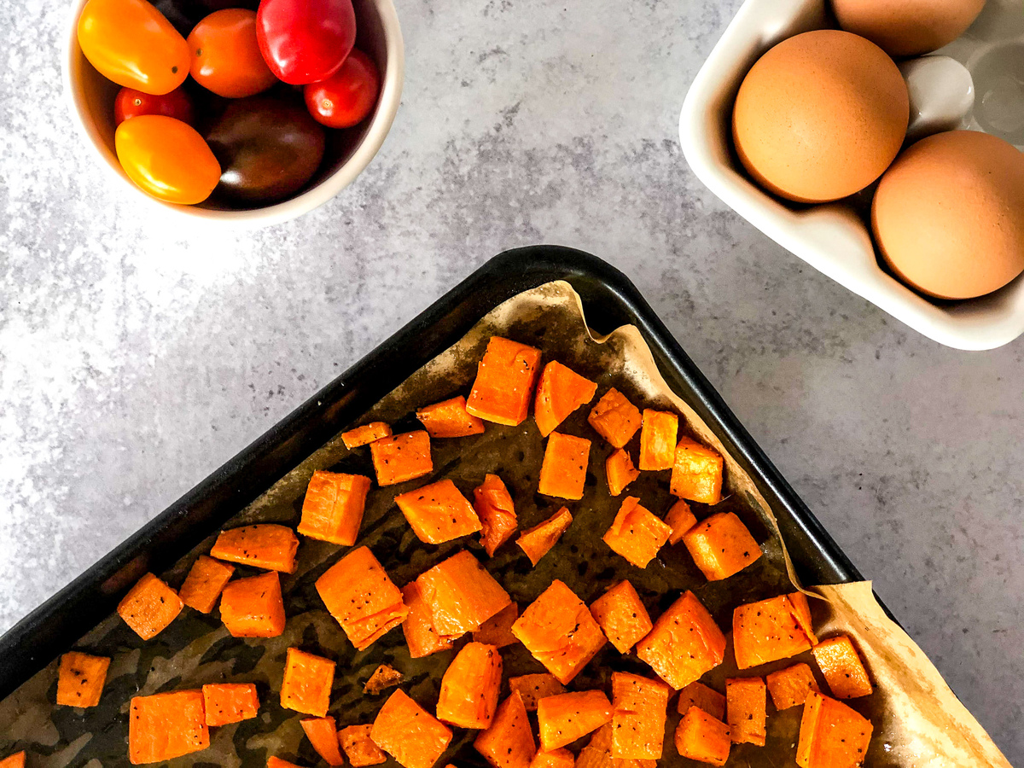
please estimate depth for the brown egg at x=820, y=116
approx. 0.275 meters

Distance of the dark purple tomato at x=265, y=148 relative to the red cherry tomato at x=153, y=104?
approx. 0.031 meters

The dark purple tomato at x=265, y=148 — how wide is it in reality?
approx. 0.028 meters

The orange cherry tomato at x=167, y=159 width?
approx. 0.020 meters

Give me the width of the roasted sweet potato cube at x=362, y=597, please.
approx. 0.020 meters

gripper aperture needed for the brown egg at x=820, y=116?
approx. 0.045 meters

